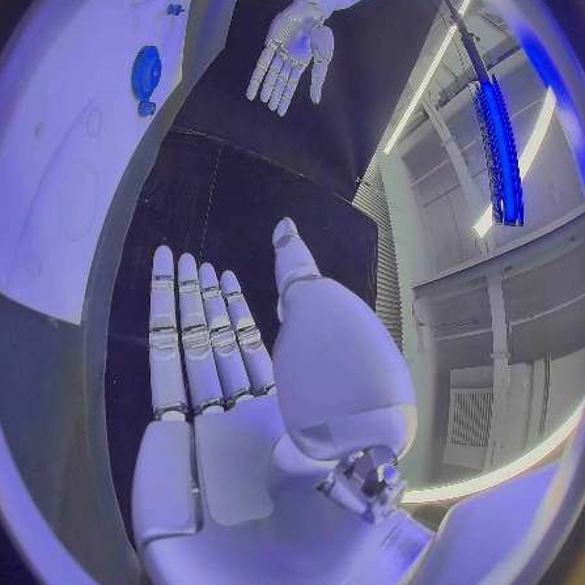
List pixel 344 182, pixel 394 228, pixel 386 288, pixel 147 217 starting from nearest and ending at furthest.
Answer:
pixel 147 217 < pixel 344 182 < pixel 386 288 < pixel 394 228

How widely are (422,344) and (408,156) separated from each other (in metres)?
2.406

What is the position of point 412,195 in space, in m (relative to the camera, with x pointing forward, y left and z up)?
(2.115, -1.793, 1.134)

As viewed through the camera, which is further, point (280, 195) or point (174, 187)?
point (280, 195)

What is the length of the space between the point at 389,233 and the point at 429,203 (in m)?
1.438

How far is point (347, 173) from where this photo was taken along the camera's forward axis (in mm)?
1037

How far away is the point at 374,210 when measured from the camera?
1.449m

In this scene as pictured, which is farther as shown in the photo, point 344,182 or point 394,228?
point 394,228

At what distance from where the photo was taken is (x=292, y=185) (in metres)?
0.914

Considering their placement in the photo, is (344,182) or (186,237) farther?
(344,182)

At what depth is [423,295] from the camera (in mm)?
1621

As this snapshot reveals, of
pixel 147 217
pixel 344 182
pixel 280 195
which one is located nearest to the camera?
pixel 147 217

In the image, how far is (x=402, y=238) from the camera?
167.0cm

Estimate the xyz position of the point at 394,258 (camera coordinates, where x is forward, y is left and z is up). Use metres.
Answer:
(1.495, -0.963, 0.252)

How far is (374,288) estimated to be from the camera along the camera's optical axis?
3.718 feet

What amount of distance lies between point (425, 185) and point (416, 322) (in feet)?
6.121

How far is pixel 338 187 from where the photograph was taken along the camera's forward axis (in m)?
1.100

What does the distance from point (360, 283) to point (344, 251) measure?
19.1 centimetres

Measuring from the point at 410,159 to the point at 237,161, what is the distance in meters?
2.890

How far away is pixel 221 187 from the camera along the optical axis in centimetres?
73.7

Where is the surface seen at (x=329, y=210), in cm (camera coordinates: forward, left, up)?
(101.6, -22.4, 40.0)

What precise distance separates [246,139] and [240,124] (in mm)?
72

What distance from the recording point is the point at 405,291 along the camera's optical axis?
151.6cm
